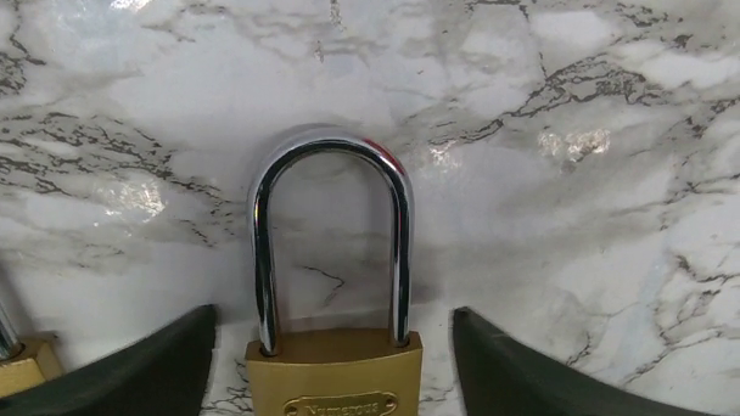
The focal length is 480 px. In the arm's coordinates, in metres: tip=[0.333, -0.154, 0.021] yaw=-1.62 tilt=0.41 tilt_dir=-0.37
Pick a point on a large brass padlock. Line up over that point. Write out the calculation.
Large brass padlock: at (335, 391)
Spot straight below the gripper: (331, 303)
Offset right in the picture ≈ 0.000 m
Offset up in the picture ≈ -0.024 m
Picture right, in the arm's axes = (cos(yaw), sin(yaw)) = (cos(-1.62), sin(-1.62)) = (-0.049, -0.999)
Picture up, in the arm's axes = (-sin(yaw), cos(yaw)) = (0.999, -0.049)
Move = offset right × picture right + offset up × picture up = 0.000 × (-0.049, -0.999) + (-0.024) × (0.999, -0.049) = (-0.024, 0.001) m
Target = tip + move = (0.333, -0.154) + (-0.024, 0.001) = (0.309, -0.153) m
Length of the move = √((-0.024)² + 0.001²) = 0.024 m
Lined up to begin with (within 0.02 m)? 0.024 ≥ 0.02, so no
